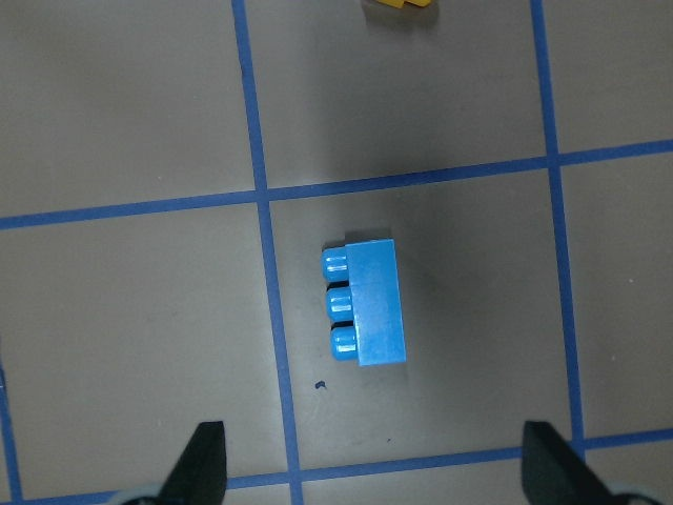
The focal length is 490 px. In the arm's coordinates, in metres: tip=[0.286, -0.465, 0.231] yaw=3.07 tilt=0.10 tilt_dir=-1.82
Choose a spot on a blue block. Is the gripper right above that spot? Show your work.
Blue block: at (365, 305)
Going straight down, the gripper lands at: (352, 326)
Gap right in the image ≈ 0.010 m
Gap up in the image ≈ 0.016 m
Image right, in the arm's axes = (cos(yaw), sin(yaw)) = (cos(3.07), sin(3.07)) = (-0.997, 0.072)
Image up, in the arm's axes = (-sin(yaw), cos(yaw)) = (-0.072, -0.997)
Move = gap right × image right + gap up × image up = 0.010 × (-0.997, 0.072) + 0.016 × (-0.072, -0.997) = (-0.011, -0.015) m
Target = tip + move = (0.286, -0.465) + (-0.011, -0.015) = (0.275, -0.480) m
Length of the move = √((-0.011)² + (-0.015)²) = 0.019 m
Lined up (within 0.02 m)? 0.019 < 0.02, so yes
